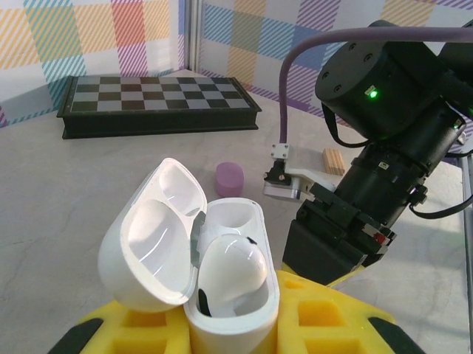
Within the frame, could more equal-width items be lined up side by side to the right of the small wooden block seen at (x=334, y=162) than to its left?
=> No.
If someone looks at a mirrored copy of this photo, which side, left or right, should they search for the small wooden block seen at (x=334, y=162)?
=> Left.
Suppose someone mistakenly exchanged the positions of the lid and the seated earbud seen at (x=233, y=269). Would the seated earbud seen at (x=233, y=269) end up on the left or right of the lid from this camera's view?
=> Left.
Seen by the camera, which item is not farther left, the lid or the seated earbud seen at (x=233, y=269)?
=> The seated earbud.
